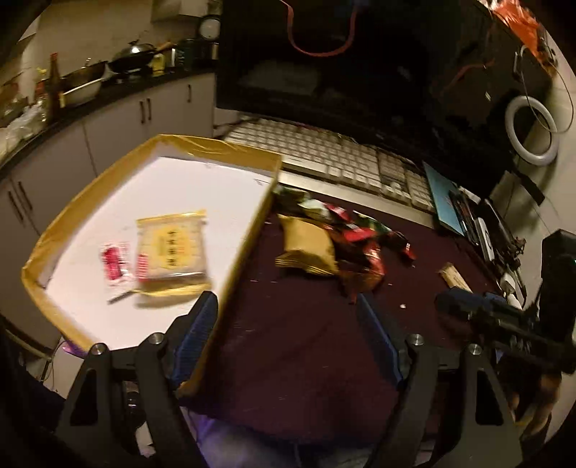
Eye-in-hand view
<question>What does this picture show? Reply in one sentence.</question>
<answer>A cluttered dark desk holds a shallow white-bottomed box with packets in it, a pile of colourful wrapped snacks, a keyboard and a large dark screen, with black gripper parts in the foreground and a kitchen counter behind.</answer>
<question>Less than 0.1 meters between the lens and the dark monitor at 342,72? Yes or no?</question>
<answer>no</answer>
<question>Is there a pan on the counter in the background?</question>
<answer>Yes, there is.</answer>
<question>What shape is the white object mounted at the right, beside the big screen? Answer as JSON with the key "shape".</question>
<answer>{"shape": "ring"}</answer>
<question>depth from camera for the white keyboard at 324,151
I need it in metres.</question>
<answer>0.368</answer>
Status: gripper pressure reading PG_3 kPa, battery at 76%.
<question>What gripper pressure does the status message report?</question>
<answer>PG_3 kPa</answer>
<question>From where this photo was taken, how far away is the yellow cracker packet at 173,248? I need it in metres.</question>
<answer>0.186</answer>
